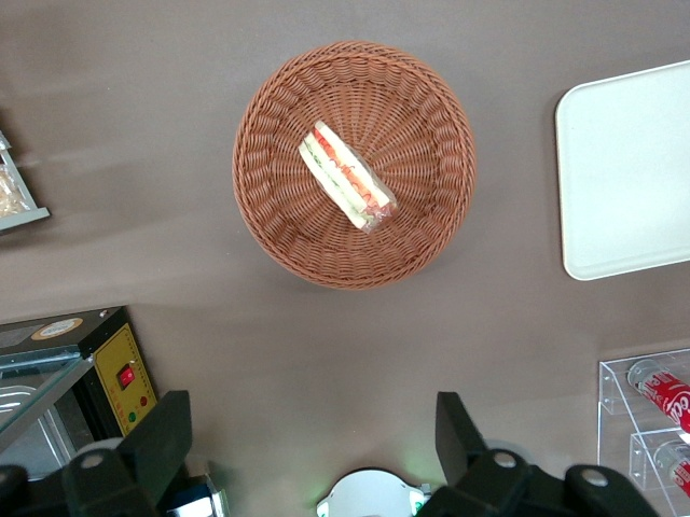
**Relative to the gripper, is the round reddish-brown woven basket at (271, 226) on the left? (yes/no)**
yes

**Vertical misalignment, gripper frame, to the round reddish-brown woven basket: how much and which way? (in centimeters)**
up by 3.7 cm

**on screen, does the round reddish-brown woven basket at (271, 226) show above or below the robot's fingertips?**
above

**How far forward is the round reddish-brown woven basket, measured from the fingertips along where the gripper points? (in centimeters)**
about 39.4 cm

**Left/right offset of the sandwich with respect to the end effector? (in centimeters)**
right by 1.1 cm

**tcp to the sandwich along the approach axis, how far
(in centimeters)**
about 32.1 cm

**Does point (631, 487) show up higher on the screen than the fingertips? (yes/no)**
no

